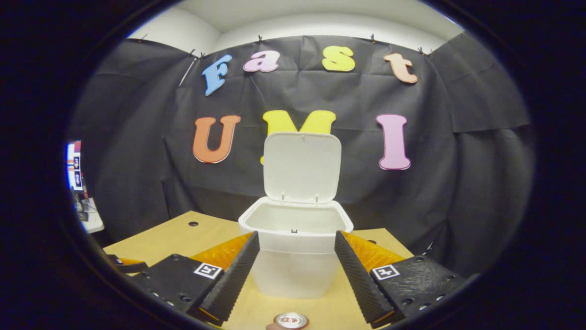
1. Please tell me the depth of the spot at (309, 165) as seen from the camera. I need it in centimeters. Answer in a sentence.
The spot at (309, 165) appears at a camera distance of 39.8 centimeters.
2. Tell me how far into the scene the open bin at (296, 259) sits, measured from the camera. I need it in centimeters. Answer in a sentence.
In this image, the depth of the open bin at (296, 259) is roughly 22.6 centimeters.
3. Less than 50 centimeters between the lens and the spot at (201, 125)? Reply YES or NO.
NO
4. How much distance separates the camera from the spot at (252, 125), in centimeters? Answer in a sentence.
In this image, the depth of the spot at (252, 125) is roughly 76.5 centimeters.
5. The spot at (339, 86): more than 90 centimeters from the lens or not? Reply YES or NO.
NO
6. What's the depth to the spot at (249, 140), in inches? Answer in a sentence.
Along the camera's viewing axis, the spot at (249, 140) is 30.1 inches out.
